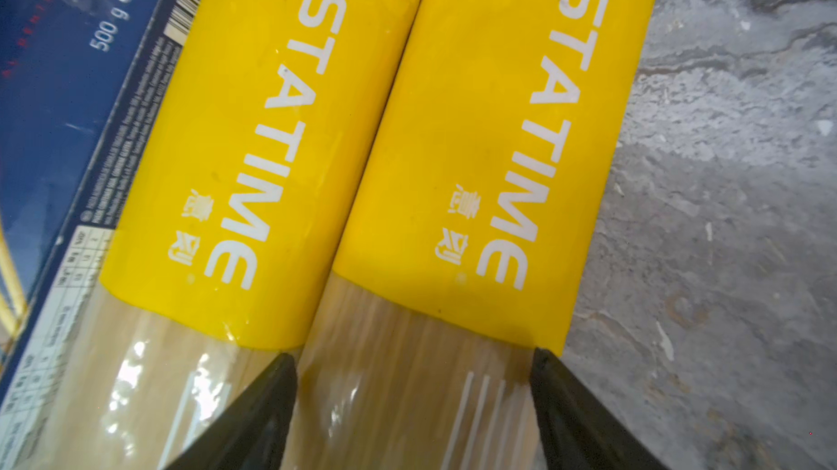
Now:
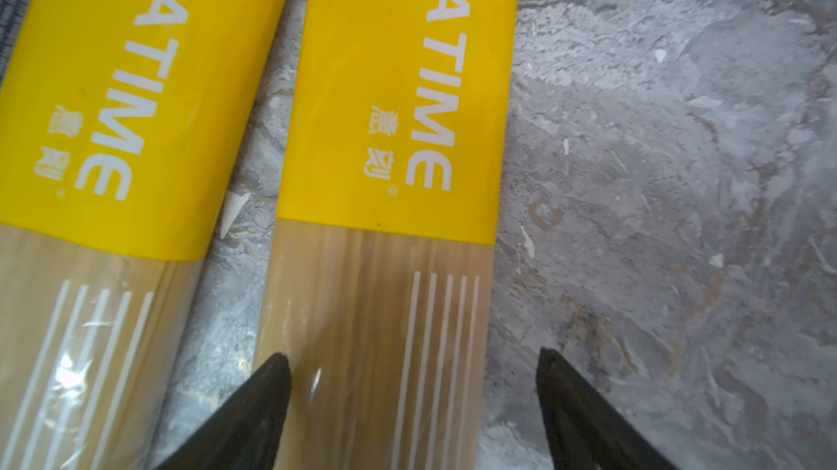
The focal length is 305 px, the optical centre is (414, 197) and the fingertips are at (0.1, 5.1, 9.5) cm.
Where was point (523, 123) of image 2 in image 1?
[656, 202]
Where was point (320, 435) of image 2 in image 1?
out of view
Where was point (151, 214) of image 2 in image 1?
[270, 304]
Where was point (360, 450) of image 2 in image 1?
out of view
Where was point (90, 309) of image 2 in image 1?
[209, 403]
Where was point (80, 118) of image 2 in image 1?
[210, 202]
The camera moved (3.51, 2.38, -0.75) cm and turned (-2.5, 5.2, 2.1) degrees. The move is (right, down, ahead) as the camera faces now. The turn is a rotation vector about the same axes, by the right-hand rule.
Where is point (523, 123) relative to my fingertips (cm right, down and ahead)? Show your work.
In image 1: (656, 202)
Lens distortion: small
With the camera's turn undone = (656, 202) rotated by (2.5, -5.2, -2.1) degrees = (614, 181)
Disparity in x = 614 − 523 = 91 px
Pixels from centre = 614 − 414 = 200 px
Depth = (focal length × move right − pixels from centre × move ahead) / disparity = (305 × 3.51 − 200 × (-0.75)) / 91 = (1070.55 − (-150)) / 91 = 1220.55 / 91 = 13.4 cm
Right of the camera ≈ 4.8 cm
Down from the camera ≈ -3.1 cm
Offset = (right, down, depth) − fingertips = (4.8, -3.1, 13.4) − (0.1, 5.1, 9.5) = (4.7, -8.2, 3.9) cm
Would closing now pinch that exact spot? no
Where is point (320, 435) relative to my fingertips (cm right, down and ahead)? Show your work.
In image 1: out of view, so can't triangulate
Depth by eye ≈ 9.5 cm
Right of the camera ≈ -2.9 cm
Down from the camera ≈ 7.0 cm
Offset = (right, down, depth) − fingertips = (-2.9, 7.0, 9.5) − (0.1, 5.1, 9.5) = (-3.0, 1.9, 0.0) cm
Would closing now pinch that exact spot? maybe
